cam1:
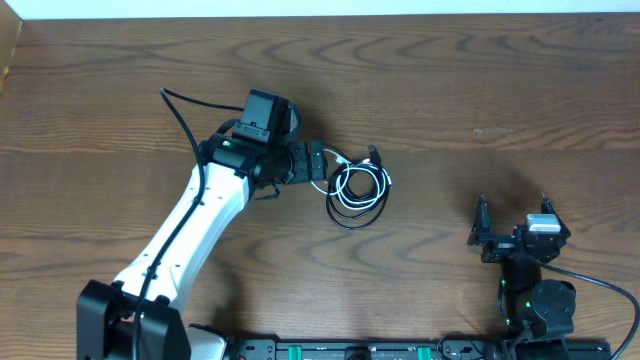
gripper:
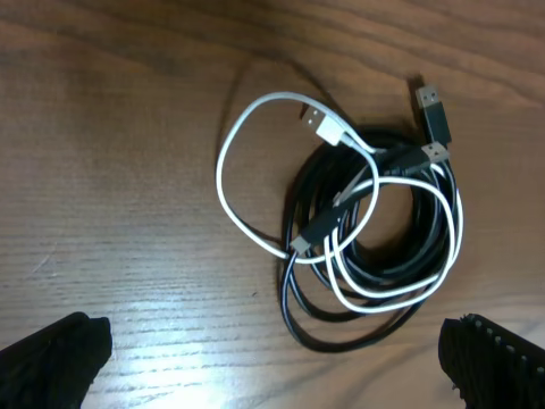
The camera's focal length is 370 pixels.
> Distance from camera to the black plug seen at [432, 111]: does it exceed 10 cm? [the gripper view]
yes
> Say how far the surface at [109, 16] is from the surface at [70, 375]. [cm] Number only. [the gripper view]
16.8
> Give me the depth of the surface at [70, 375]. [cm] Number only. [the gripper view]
8.4
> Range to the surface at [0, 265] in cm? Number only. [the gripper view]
18.1
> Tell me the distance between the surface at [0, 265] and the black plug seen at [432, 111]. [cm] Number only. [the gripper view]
25.6
